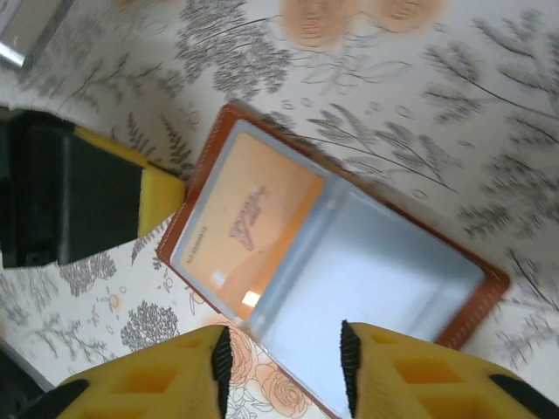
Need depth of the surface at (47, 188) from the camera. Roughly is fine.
~148 millimetres

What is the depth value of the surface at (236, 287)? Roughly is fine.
~182 millimetres

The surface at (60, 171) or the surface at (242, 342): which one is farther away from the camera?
the surface at (242, 342)

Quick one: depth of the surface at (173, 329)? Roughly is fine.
~218 millimetres

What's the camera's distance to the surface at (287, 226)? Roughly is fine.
~167 millimetres

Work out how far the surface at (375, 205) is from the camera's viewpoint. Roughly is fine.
~153 millimetres

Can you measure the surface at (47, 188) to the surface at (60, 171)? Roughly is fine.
~11 millimetres

